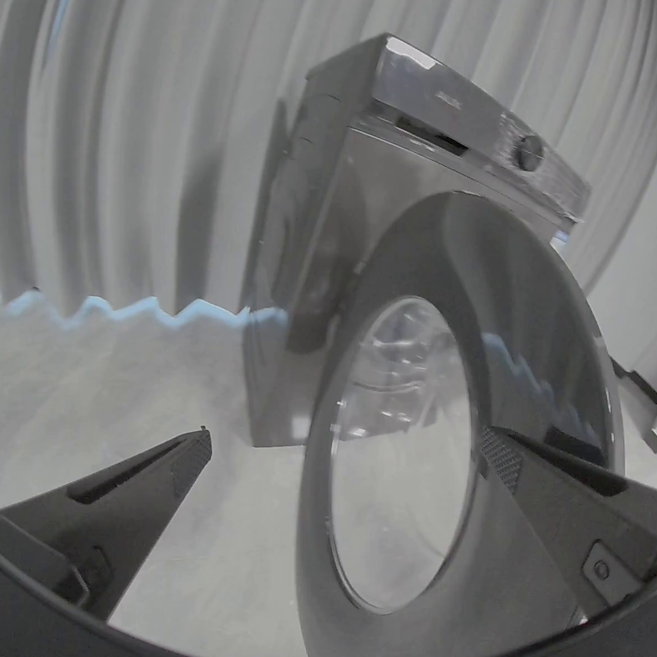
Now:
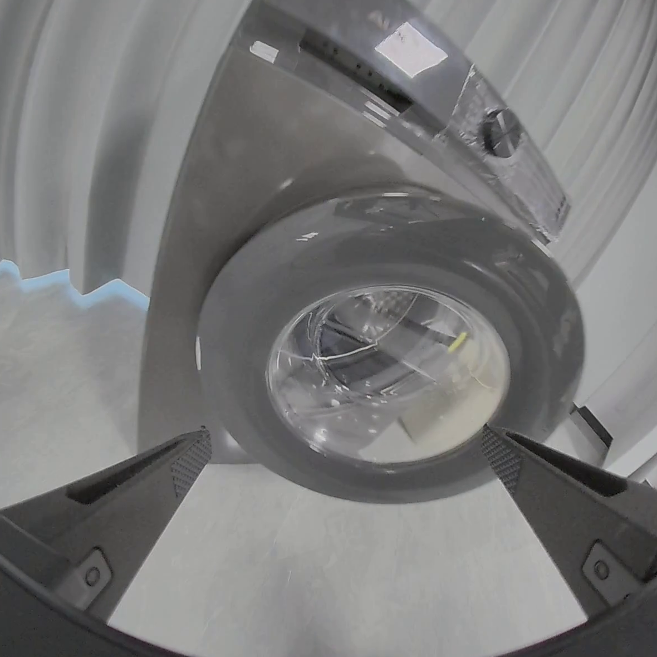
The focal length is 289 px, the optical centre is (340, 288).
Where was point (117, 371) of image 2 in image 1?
[220, 378]
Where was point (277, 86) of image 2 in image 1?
[383, 152]
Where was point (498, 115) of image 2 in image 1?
[526, 140]
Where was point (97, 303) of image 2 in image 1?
[186, 323]
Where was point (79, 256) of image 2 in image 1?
[169, 285]
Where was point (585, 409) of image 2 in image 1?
[634, 373]
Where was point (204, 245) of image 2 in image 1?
[335, 265]
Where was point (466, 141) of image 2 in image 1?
[505, 165]
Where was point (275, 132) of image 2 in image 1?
[382, 183]
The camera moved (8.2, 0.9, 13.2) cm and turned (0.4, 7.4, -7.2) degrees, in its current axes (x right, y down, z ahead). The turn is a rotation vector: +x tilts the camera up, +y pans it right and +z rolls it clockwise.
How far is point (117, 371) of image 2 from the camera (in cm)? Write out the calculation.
Match in image 1: (220, 378)
Lens distortion: too large to triangulate
Estimated depth ≈ 60.6 cm
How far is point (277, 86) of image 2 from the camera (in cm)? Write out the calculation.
Match in image 1: (383, 152)
Lens distortion: too large to triangulate
Estimated depth ≈ 20.8 cm
